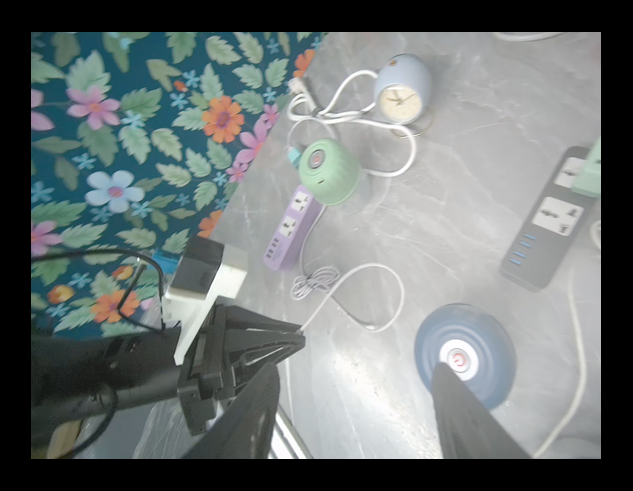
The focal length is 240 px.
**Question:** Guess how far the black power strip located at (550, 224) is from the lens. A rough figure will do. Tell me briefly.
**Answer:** The black power strip located at (550, 224) sits about 231mm away.

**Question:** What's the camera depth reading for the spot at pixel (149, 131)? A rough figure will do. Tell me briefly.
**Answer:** 561mm or so.

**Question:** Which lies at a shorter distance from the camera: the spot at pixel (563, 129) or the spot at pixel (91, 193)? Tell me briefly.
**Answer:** The nearer one is the spot at pixel (563, 129).

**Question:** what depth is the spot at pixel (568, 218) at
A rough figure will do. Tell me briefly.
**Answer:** Roughly 223mm from the viewpoint.

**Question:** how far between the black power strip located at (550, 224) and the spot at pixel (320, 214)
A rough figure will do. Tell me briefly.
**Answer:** Around 340mm, point to point.

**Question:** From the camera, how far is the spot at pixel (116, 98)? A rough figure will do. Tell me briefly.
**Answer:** 507mm.

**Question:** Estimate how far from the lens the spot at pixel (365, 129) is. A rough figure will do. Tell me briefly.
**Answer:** It's 452mm away.

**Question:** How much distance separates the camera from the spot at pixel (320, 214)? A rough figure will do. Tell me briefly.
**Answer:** Estimated at 462mm.

